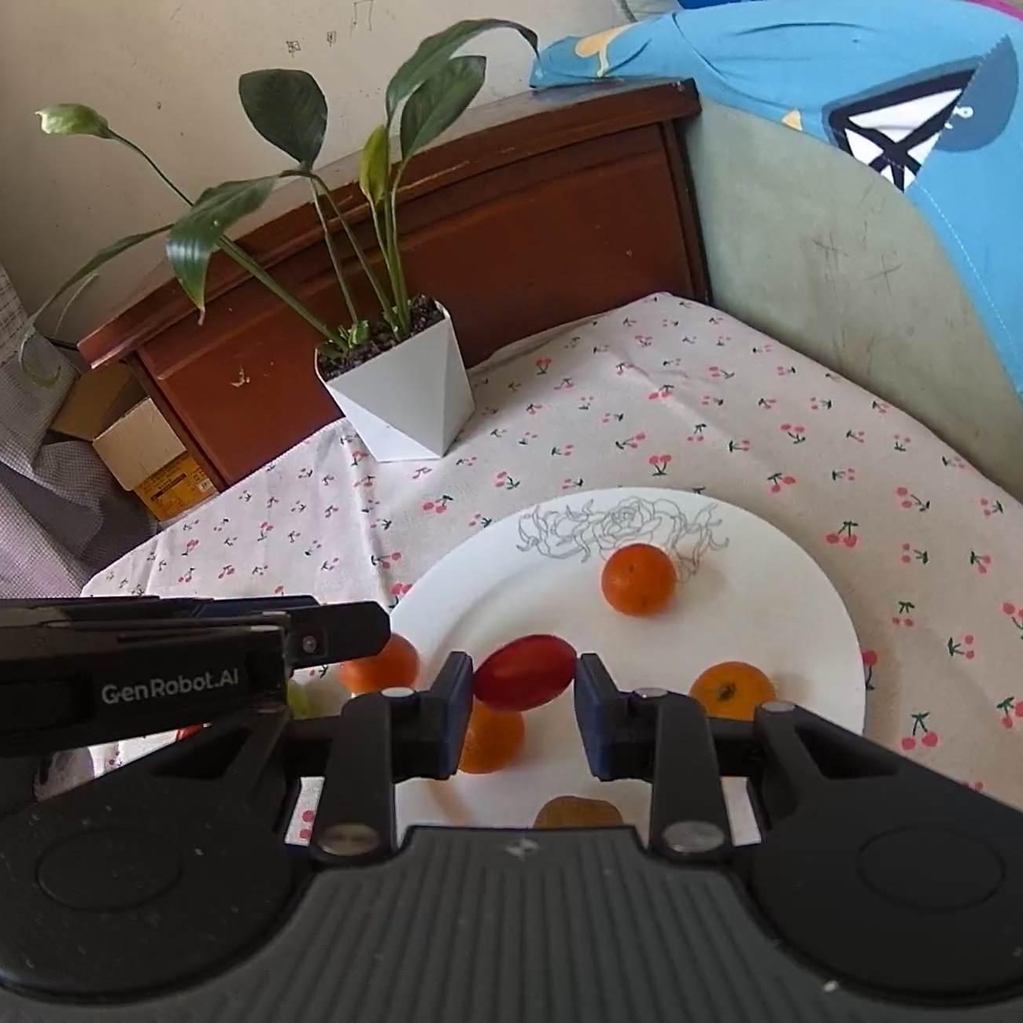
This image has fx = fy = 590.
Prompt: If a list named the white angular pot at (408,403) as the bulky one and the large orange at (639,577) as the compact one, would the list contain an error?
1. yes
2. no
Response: 2. no

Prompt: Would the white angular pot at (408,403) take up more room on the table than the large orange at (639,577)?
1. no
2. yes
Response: 2. yes

